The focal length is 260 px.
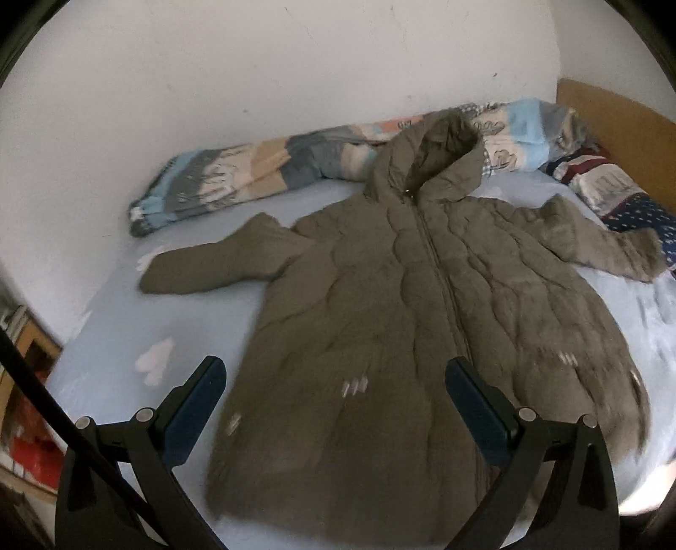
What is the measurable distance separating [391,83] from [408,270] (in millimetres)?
1044

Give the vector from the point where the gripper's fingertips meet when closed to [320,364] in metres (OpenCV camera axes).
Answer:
(-0.013, 0.038, 0.092)

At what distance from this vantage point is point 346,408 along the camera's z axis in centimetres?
19.0

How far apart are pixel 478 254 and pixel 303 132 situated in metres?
1.063

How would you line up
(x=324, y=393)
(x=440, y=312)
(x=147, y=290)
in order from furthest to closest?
(x=147, y=290) → (x=440, y=312) → (x=324, y=393)

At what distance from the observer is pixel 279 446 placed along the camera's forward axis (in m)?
0.174

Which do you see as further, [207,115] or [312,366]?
[207,115]

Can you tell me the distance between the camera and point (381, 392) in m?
0.192

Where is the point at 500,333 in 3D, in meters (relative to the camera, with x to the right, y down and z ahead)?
(0.150, 0.046, 0.199)

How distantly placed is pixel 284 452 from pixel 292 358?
8.9cm

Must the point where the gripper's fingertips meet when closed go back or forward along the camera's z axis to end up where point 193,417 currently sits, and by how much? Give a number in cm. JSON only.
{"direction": "back", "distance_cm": 5.8}

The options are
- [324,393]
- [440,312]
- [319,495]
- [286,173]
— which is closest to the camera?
[319,495]

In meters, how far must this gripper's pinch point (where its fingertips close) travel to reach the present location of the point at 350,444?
0.094

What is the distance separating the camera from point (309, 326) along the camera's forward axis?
26.1 centimetres

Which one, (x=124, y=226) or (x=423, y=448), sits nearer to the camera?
(x=423, y=448)

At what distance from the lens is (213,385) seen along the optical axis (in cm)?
9.2

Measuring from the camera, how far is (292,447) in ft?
0.568

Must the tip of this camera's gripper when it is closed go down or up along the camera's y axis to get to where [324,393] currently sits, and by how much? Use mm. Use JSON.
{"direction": "down", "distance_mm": 56}

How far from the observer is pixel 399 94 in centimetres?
90.2

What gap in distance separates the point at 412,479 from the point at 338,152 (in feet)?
2.414

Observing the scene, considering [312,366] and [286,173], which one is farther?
[286,173]

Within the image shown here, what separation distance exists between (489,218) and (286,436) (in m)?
0.388

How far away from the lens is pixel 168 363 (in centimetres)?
30.1

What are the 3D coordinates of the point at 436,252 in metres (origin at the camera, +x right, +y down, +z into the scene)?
(0.126, -0.037, 0.308)

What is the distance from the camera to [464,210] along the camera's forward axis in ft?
1.200

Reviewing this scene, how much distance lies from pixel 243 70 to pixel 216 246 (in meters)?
1.009

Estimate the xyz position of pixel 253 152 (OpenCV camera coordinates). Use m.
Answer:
(-0.289, -0.457, 0.797)
